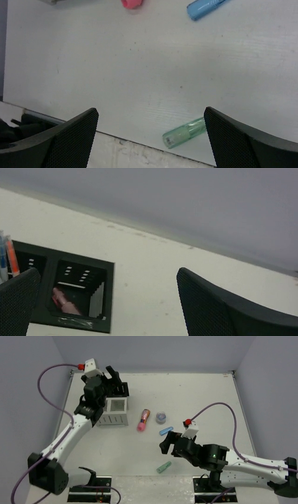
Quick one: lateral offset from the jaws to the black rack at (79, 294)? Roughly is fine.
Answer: Left 0.06 m.
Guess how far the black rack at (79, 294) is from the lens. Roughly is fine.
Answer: About 0.41 m.
